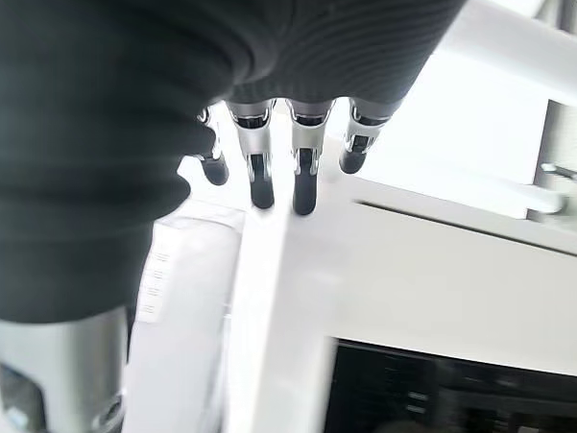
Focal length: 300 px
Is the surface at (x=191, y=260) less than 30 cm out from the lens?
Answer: No
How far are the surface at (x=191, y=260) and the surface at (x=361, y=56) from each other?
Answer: Roughly 66.1 cm in a straight line.
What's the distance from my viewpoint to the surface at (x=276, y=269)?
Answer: 15.7 cm from the camera.
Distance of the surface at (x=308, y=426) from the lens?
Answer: Somewhere near 15.7 cm.
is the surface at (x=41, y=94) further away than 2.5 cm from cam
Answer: Yes
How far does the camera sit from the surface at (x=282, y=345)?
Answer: It's roughly 15.5 cm from the lens.
